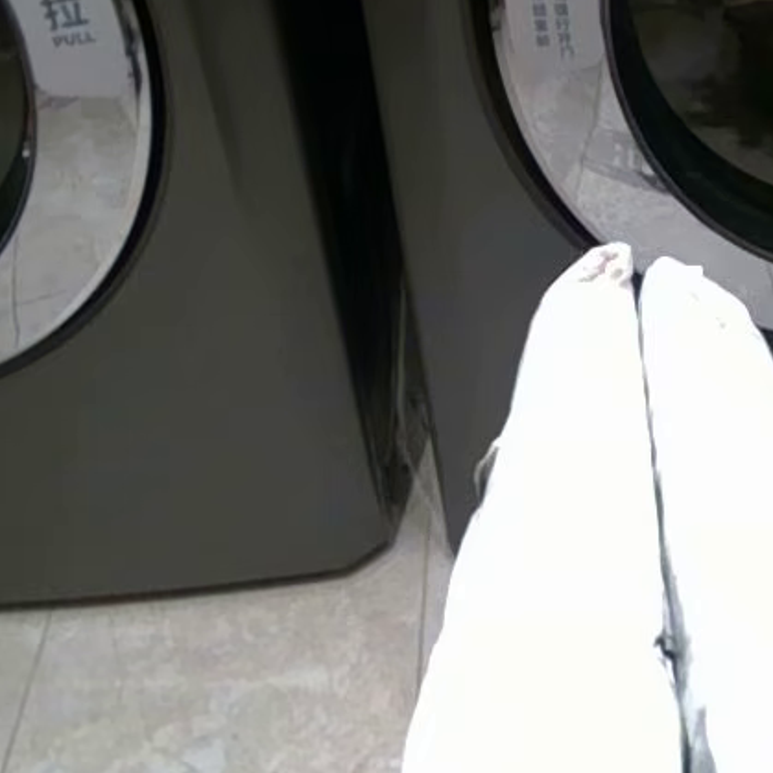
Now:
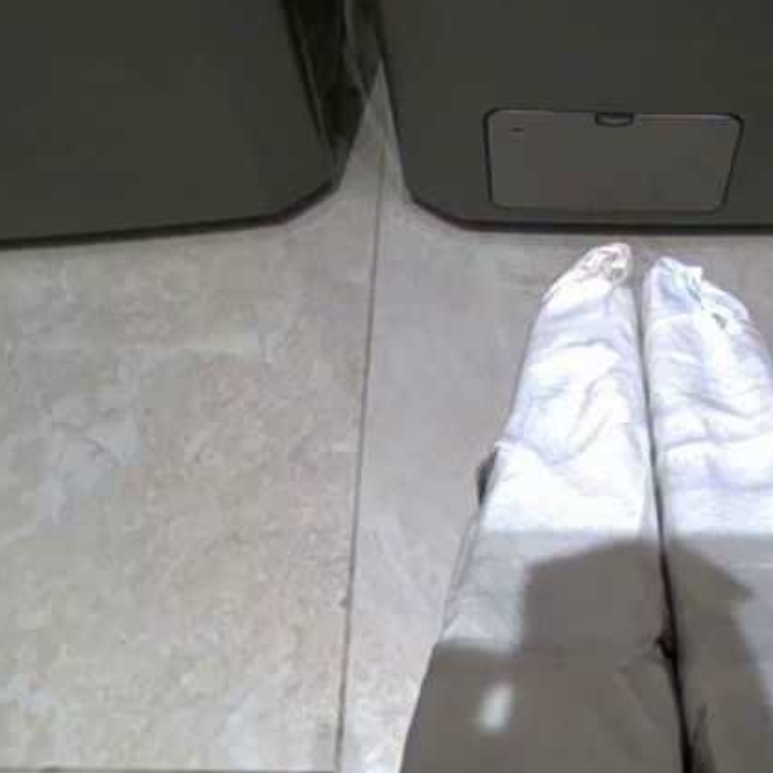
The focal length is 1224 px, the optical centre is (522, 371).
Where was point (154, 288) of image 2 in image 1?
[240, 632]
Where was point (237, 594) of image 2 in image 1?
out of view
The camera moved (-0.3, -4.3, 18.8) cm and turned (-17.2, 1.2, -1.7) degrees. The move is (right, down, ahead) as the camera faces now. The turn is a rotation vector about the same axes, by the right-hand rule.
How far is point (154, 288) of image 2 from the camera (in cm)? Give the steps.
In image 1: (240, 632)
Lens distortion: small
With the camera's turn undone = (240, 632) rotated by (17.2, -1.2, 1.7) degrees = (216, 252)
Disparity in x = 216 − 154 = 62 px
Pixels from centre = 216 − 522 = -306 px
Depth = (focal length × move right − pixels from centre × move ahead) ÷ disparity = (1224 × (-0.3) − (-306) × 18.8) ÷ 62 = (-367.2 − (-5752.8)) ÷ 62 = 5385.6 ÷ 62 = 86.9 cm
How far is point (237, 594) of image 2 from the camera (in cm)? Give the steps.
In image 1: out of view, so can't triangulate
Depth ≈ 78.5 cm
